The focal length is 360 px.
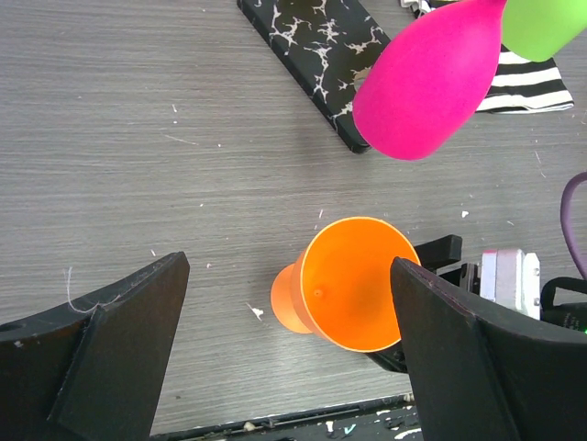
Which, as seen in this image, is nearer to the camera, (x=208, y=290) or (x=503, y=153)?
(x=208, y=290)

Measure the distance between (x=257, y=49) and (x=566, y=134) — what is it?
1.480 ft

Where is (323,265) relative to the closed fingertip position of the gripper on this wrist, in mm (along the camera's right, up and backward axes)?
(28, -21, -162)

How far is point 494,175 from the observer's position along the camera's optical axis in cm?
46.8

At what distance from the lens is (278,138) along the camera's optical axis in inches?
16.66

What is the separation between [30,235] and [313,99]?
337mm

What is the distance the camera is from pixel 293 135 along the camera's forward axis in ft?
1.404

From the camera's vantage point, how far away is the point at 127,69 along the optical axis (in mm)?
410

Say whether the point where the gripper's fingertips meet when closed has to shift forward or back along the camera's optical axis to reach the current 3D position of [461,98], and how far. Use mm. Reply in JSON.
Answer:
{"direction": "forward", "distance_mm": 75}

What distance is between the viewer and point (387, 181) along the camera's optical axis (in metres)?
0.436

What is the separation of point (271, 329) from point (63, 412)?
0.306 meters

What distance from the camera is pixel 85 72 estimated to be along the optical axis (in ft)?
1.310

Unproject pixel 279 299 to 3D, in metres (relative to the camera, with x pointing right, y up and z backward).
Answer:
(-0.014, -0.077, -0.358)

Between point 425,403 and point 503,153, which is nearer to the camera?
point 425,403

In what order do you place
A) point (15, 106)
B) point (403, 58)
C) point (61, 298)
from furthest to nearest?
point (15, 106) > point (61, 298) > point (403, 58)

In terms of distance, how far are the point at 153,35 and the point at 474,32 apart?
0.371 m

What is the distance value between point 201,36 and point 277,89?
11.5cm

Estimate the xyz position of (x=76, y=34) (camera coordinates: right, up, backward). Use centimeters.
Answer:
(-25.0, 21.6, -40.9)

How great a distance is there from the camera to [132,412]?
0.099m

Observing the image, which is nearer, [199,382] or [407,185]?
[199,382]

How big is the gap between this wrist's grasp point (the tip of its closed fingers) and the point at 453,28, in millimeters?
169

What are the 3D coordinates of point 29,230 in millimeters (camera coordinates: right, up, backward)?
(-258, -8, -348)

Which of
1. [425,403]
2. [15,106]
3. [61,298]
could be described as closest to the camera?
[425,403]

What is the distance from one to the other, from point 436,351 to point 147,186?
0.348m

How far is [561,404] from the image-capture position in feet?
0.191

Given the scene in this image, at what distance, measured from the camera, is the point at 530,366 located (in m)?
0.063

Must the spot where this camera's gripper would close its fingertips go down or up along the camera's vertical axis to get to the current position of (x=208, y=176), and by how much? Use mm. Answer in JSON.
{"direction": "up", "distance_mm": 66}
